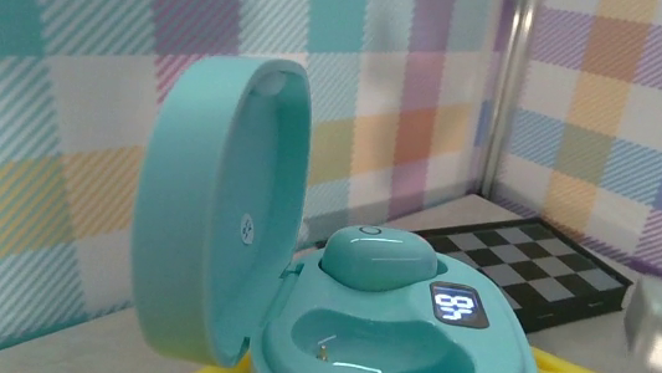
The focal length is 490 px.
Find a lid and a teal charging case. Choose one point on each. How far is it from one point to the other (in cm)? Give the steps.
Lid: at (239, 210), depth ≈ 8.1 cm
Teal charging case: at (395, 372), depth ≈ 6.8 cm
Difference in the image plane ≈ 3.4 cm
Depth difference = 8.1 − 6.8 = 1.3 cm
Straight-line distance = √(difference in the image plane² + depth difference²) = √(3.4² + 1.3²) = 3.6 cm
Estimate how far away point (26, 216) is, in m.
0.435
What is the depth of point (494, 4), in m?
0.806
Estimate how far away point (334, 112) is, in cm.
64.6
